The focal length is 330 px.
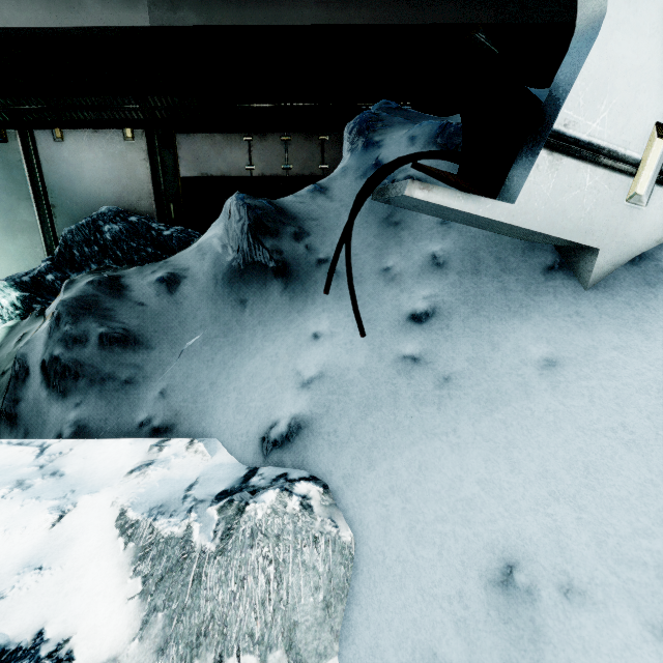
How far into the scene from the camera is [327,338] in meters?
1.75

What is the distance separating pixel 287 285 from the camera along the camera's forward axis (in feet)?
7.18

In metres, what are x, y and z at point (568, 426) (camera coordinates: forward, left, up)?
(1.03, -0.73, -0.29)

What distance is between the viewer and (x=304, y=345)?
1.80m

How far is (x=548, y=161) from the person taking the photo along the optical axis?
42.9 inches

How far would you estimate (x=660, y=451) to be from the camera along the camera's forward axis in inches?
34.7

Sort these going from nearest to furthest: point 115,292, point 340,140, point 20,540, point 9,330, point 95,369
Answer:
point 20,540 → point 95,369 → point 115,292 → point 9,330 → point 340,140

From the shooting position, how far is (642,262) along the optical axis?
4.25 ft

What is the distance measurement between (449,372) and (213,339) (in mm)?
1518

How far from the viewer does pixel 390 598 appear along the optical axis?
36.6 inches

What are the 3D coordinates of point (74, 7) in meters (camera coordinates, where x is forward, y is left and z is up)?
(3.44, 2.67, 3.36)

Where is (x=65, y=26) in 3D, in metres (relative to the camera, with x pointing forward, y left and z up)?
(3.48, 2.79, 3.21)

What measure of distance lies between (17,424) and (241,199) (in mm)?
2093

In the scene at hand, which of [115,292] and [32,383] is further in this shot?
[115,292]

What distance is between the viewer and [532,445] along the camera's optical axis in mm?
1032

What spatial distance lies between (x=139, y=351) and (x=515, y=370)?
220 cm

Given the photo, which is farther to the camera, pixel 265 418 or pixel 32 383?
pixel 32 383

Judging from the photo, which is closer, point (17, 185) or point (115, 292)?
point (115, 292)

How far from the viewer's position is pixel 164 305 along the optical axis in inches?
98.4

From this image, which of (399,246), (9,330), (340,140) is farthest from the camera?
(340,140)

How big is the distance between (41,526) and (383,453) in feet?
4.07

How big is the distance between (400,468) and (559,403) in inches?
22.3

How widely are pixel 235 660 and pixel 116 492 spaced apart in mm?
792
